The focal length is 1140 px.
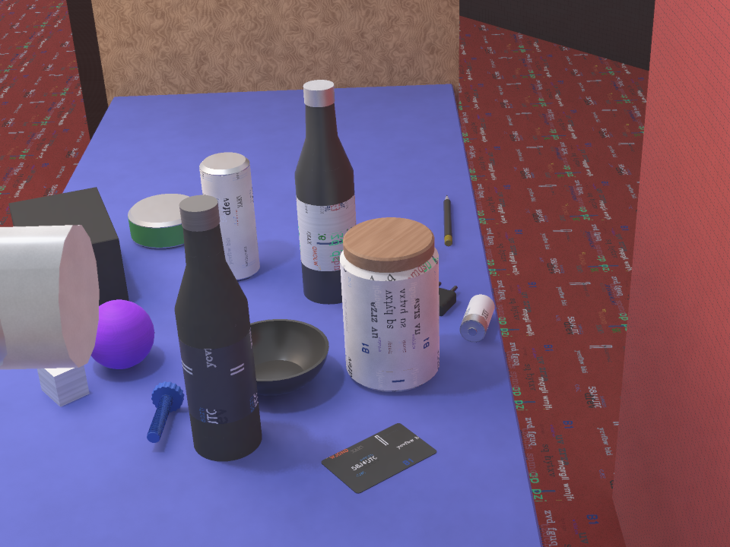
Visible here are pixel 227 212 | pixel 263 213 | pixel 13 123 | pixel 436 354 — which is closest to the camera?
pixel 436 354

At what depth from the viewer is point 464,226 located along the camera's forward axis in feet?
4.388

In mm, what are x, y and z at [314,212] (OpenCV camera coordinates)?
(-51, -61, 1143)

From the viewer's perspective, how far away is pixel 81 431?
101.9 cm

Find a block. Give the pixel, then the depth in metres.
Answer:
(64,384), 1.046 metres

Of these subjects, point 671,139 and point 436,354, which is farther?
point 671,139

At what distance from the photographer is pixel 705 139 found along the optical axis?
147.3 cm

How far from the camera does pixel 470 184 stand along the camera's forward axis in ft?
4.708

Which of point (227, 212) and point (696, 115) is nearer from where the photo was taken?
point (227, 212)

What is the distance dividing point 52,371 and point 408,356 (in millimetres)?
326

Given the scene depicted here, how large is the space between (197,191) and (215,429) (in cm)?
55.5

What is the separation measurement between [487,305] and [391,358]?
0.498ft

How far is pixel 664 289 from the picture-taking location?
1719 mm

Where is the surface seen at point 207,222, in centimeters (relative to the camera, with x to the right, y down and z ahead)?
(-12.2, -3.9, 88.0)

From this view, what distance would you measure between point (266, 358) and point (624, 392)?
1.099 metres

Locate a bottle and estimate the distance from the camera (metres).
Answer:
(323, 196), 1.132 metres

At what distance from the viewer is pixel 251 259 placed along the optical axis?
1.236 m

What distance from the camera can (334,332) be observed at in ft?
3.759

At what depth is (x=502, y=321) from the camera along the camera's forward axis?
275.5 cm
